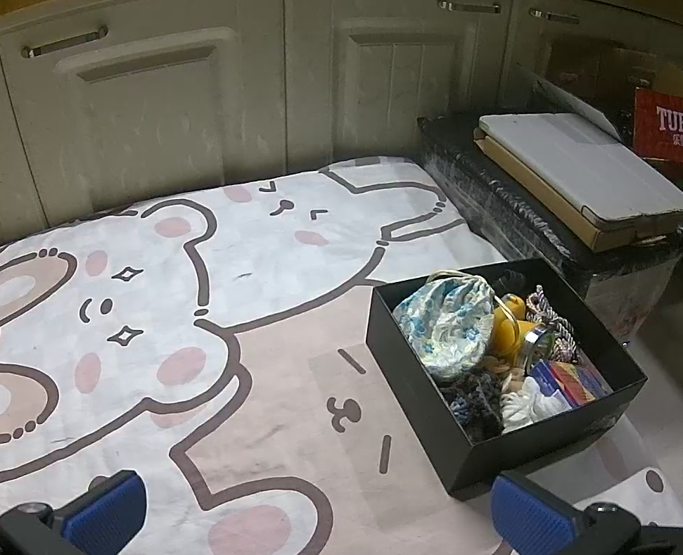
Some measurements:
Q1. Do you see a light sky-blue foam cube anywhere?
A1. nope

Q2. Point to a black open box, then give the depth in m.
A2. (524, 446), 0.306 m

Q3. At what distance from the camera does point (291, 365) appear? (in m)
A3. 0.417 m

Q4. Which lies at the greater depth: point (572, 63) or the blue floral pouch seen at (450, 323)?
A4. point (572, 63)

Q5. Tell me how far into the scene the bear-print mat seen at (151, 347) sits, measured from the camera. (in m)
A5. 0.416 m

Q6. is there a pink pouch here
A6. nope

